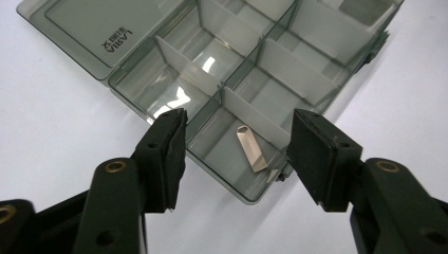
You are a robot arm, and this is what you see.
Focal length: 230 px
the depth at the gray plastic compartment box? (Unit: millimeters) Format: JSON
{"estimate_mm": 205}

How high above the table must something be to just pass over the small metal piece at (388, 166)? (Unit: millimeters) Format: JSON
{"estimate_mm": 106}

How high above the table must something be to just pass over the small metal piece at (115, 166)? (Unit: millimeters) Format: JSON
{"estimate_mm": 103}

